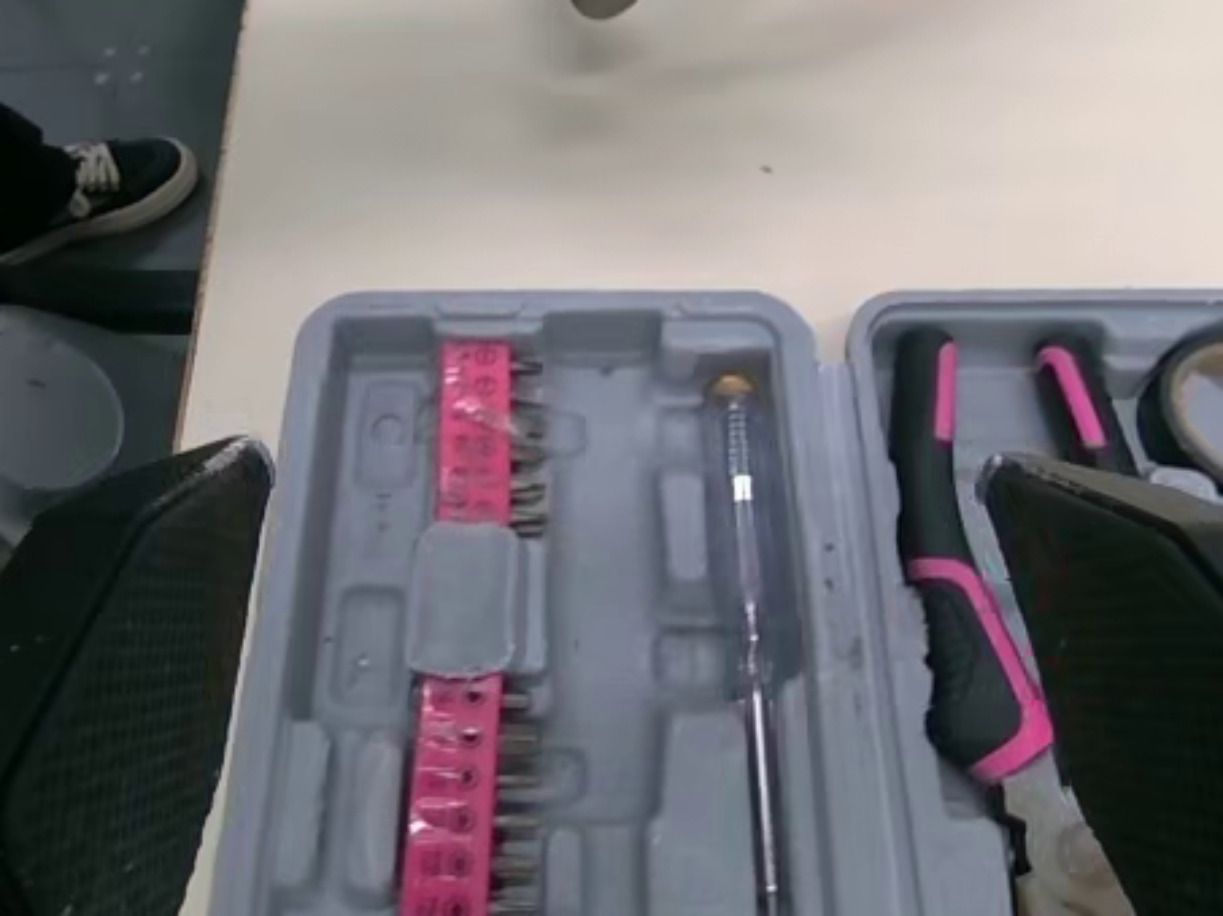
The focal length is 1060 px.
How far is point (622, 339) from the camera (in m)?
0.25
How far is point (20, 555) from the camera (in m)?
0.07
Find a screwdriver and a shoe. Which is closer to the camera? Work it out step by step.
Screwdriver: at (732, 395), depth ≈ 23.7 cm
Shoe: at (133, 182), depth ≈ 105.1 cm
Comparison: 23.7 < 105.1
Answer: screwdriver
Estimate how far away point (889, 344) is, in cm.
24.5
